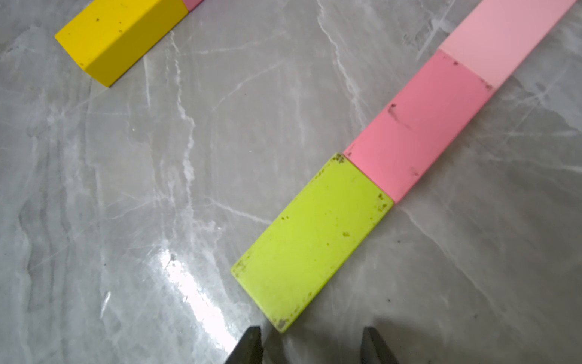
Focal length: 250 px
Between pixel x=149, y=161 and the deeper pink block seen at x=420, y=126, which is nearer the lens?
the deeper pink block seen at x=420, y=126
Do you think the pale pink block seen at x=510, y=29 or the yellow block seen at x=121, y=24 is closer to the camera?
the pale pink block
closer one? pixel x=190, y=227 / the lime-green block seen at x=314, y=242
the lime-green block seen at x=314, y=242
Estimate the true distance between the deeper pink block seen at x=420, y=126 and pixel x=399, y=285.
about 6.0 centimeters
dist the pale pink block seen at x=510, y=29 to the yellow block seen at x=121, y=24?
about 18.2 centimeters
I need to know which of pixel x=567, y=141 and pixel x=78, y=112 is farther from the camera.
pixel x=78, y=112
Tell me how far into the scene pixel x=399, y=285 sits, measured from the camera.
about 9.7 centimeters
